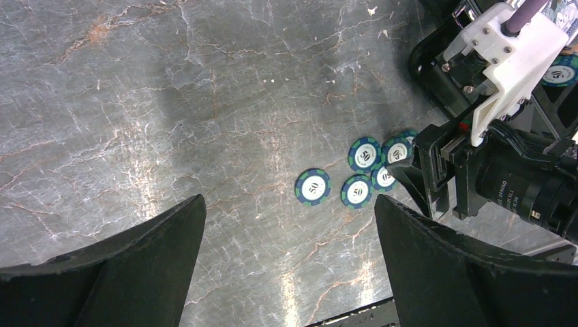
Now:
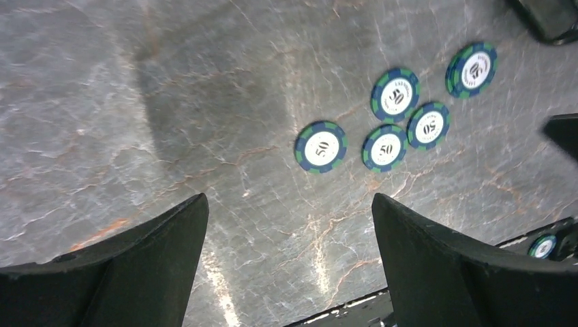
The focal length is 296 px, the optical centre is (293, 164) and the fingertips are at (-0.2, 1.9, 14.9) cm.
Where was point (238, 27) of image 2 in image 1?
[267, 105]
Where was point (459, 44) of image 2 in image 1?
[406, 124]
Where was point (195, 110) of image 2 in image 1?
[233, 154]
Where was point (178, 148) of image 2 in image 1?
[217, 179]
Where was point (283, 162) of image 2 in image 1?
[286, 195]
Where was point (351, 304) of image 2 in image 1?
[328, 322]
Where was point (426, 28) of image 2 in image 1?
[384, 114]
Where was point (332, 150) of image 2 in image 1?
[320, 189]
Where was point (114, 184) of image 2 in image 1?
[170, 200]
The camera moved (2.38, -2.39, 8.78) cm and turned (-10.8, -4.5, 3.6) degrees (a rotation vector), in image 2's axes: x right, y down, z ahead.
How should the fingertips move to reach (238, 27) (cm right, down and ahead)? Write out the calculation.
Same point in image 1: (267, 105)
Lens distortion: small
Without the rotation = (267, 105) rotated by (10.8, 4.5, -3.6) degrees = (284, 46)
Parallax in x = 284 − 238 = 46 px
Pixels from centre = 284 − 293 = -9 px
Depth = (focal length × move right − pixels from centre × move ahead) / parallax = (296 × 2.38 − (-9) × 8.78) / 46 = (704.48 − (-79.02)) / 46 = 783.5 / 46 = 17.0 cm
Right of the camera = (x − centre x) × depth / focal length = (238 − 293) × 17.0 / 296 = -3.2 cm
Down from the camera = (y − centre y) × depth / focal length = (27 − 164) × 17.0 / 296 = -7.9 cm
Offset = (right, down, depth) − fingertips = (-3.2, -7.9, 17.0) − (-0.2, 1.9, 14.9) = (-3.0, -9.8, 2.1) cm
Is that point where the fingertips would close? no
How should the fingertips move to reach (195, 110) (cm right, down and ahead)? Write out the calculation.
Same point in image 1: (233, 154)
Lens distortion: small
Without the rotation = (233, 154) rotated by (10.8, 4.5, -3.6) degrees = (254, 101)
Parallax in x = 254 − 195 = 59 px
Pixels from centre = 254 − 293 = -39 px
Depth = (focal length × move right − pixels from centre × move ahead) / parallax = (296 × 2.38 − (-39) × 8.78) / 59 = (704.48 − (-342.42)) / 59 = 1046.9 / 59 = 17.7 cm
Right of the camera = (x − centre x) × depth / focal length = (195 − 293) × 17.7 / 296 = -5.9 cm
Down from the camera = (y − centre y) × depth / focal length = (110 − 164) × 17.7 / 296 = -3.2 cm
Offset = (right, down, depth) − fingertips = (-5.9, -3.2, 17.7) − (-0.2, 1.9, 14.9) = (-5.7, -5.1, 2.8) cm
Is that point where the fingertips would close? no
